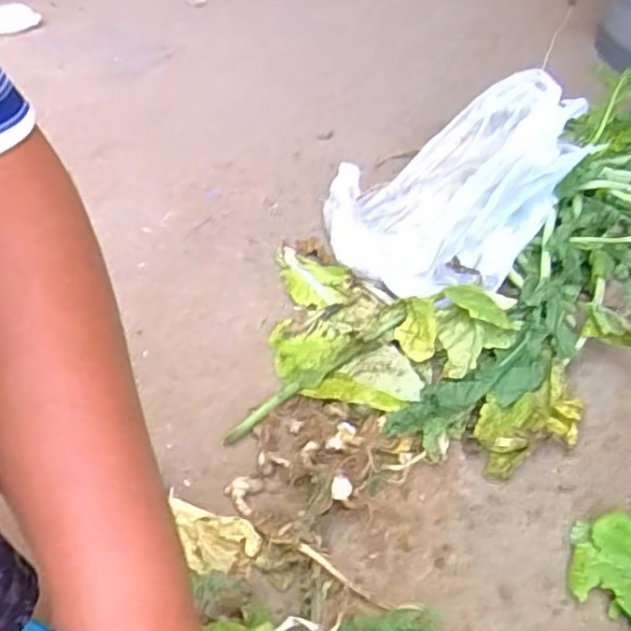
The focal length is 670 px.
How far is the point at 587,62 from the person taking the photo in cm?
94.7

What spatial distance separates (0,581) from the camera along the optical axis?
0.748 ft

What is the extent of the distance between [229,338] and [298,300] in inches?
2.86

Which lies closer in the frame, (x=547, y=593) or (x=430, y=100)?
(x=547, y=593)

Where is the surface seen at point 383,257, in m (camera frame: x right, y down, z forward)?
(0.065, -0.056, 0.637)

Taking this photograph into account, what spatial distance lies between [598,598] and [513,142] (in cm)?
39.2

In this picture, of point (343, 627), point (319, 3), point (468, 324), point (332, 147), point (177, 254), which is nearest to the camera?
point (343, 627)

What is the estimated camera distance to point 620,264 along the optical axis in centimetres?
61.2

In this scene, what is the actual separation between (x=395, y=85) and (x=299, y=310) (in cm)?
48.9

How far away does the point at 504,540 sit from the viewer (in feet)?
1.50

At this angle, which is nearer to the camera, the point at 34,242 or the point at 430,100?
the point at 34,242

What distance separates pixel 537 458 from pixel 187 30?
0.84 m

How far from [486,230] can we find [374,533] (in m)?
0.29

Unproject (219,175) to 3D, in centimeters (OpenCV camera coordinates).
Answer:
(-10.8, -15.8, 75.4)

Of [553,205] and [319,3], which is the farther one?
[319,3]

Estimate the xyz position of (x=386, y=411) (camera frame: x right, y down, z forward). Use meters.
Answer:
(0.054, 0.072, 0.504)

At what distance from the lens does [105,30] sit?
1.04 meters

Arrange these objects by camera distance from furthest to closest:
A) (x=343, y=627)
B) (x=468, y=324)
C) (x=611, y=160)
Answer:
1. (x=611, y=160)
2. (x=468, y=324)
3. (x=343, y=627)

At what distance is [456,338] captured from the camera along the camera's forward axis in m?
0.55

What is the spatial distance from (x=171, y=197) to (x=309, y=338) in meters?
0.26

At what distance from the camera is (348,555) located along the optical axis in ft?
1.49

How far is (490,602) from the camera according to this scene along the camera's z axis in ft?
1.41

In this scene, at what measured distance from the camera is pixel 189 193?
72.8 cm
